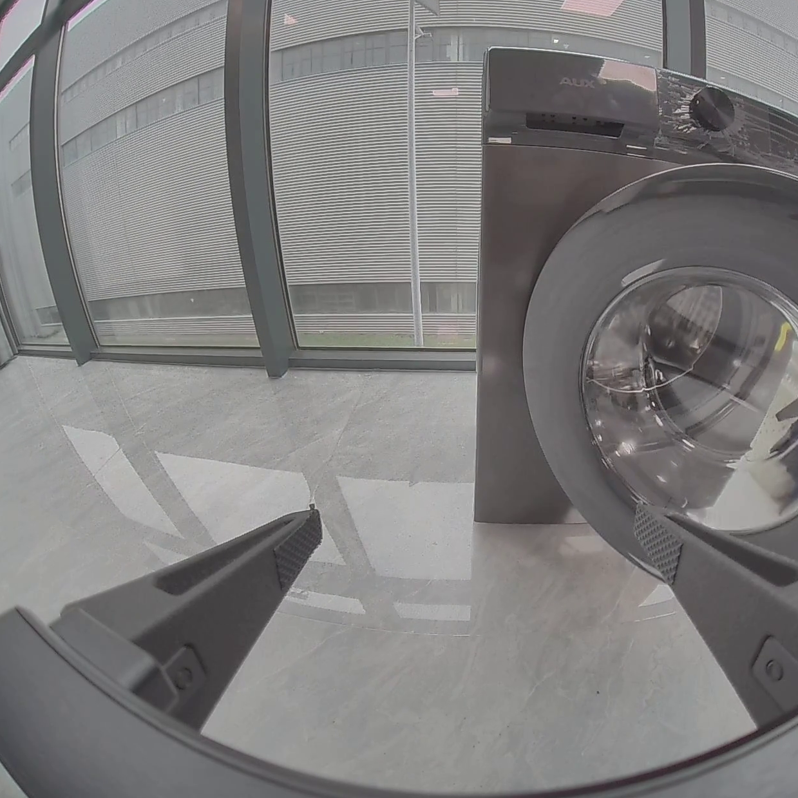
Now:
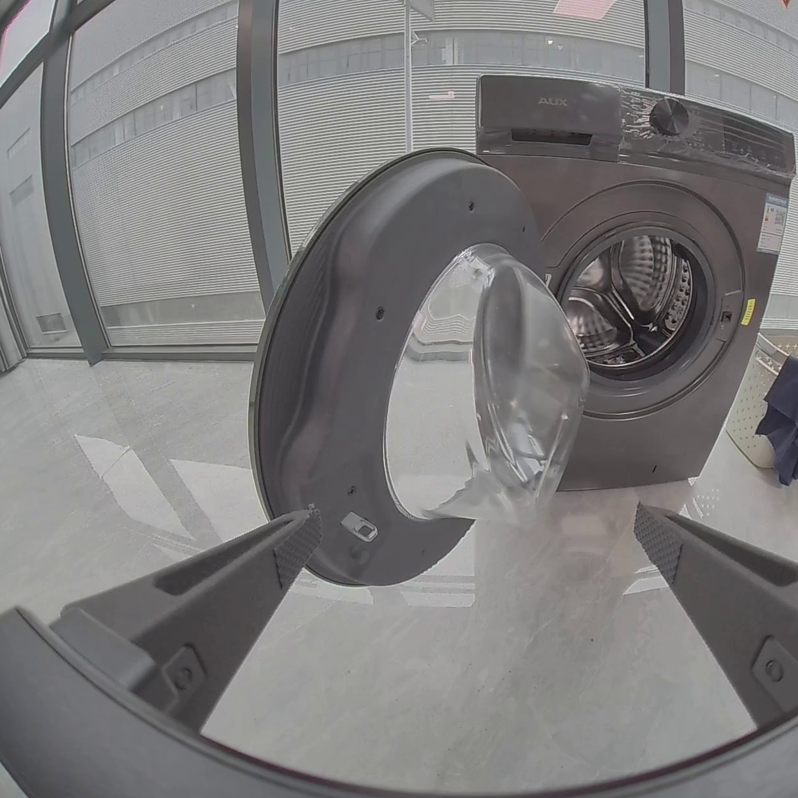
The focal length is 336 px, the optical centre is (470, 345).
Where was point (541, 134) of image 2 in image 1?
[563, 121]
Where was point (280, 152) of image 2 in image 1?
[270, 145]
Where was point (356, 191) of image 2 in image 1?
moved
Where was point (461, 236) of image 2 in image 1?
moved
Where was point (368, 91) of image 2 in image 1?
[364, 79]
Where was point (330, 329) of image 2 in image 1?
moved
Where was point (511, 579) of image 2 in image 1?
[511, 626]
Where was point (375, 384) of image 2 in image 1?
moved
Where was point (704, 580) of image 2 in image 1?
on the gripper
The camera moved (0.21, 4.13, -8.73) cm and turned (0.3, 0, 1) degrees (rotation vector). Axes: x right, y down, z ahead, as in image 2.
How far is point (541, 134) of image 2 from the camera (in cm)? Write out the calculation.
In image 1: (563, 121)
Lens distortion: too large to triangulate
Depth ~ 43.3 cm
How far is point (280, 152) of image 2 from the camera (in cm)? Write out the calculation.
In image 1: (270, 145)
Lens distortion: too large to triangulate
Depth ~ 108.2 cm
